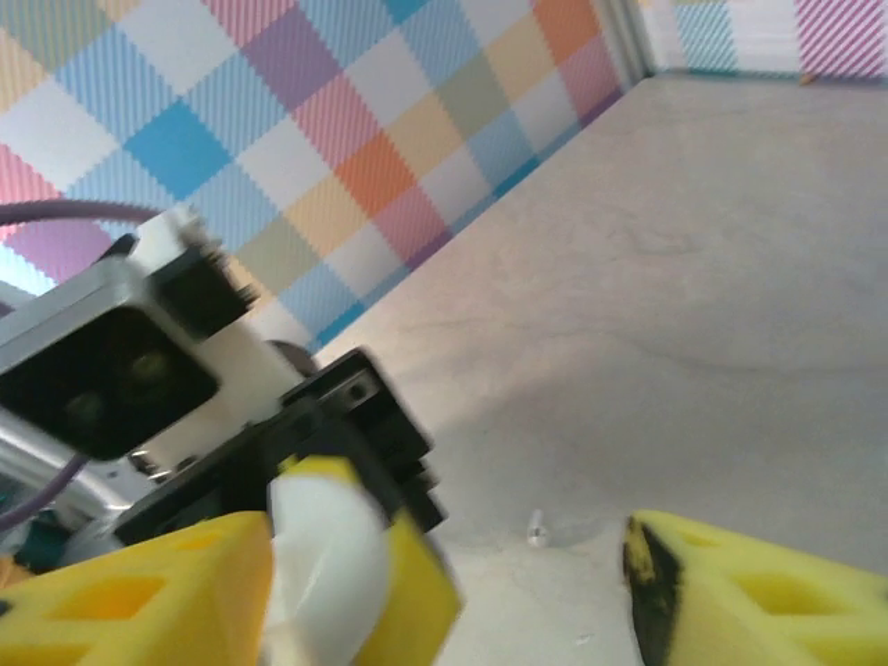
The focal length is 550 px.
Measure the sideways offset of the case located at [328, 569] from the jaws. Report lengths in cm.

left 2.2

